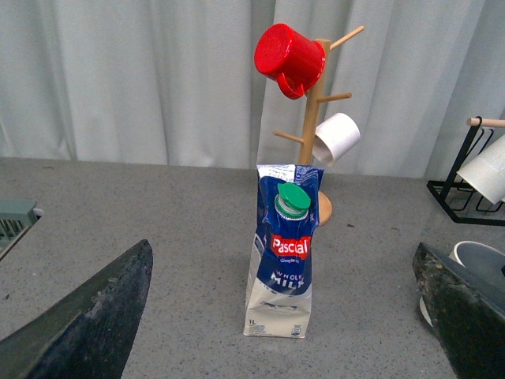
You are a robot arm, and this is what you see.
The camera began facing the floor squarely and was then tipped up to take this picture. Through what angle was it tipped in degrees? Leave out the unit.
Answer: 57
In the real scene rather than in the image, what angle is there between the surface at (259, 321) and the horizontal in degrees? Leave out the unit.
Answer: 88
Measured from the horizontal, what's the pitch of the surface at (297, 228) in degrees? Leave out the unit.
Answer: 54
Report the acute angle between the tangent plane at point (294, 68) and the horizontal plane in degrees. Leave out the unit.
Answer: 78
